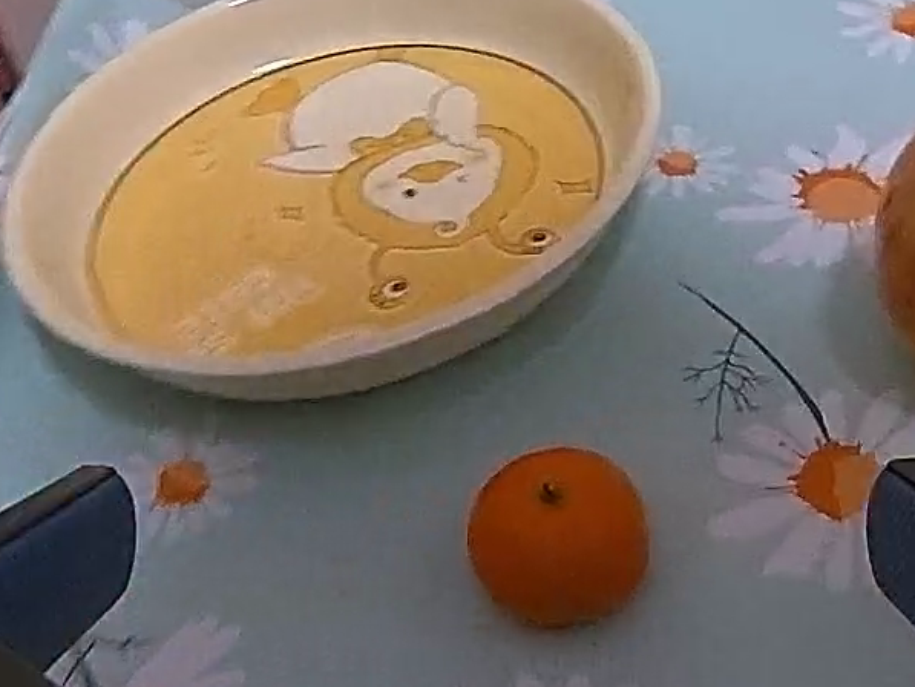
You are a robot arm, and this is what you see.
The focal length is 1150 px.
With the gripper camera view in mind, would the tangerine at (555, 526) be wider than 6 cm?
No.

Tell me whether the tangerine needs to go down or up in the image to reach the cream bowl at (537, 20).
up

If the robot picked up the cream bowl at (537, 20) and carried it to the tangerine, would that object end up farther from the camera or closer to it than where it started?
closer

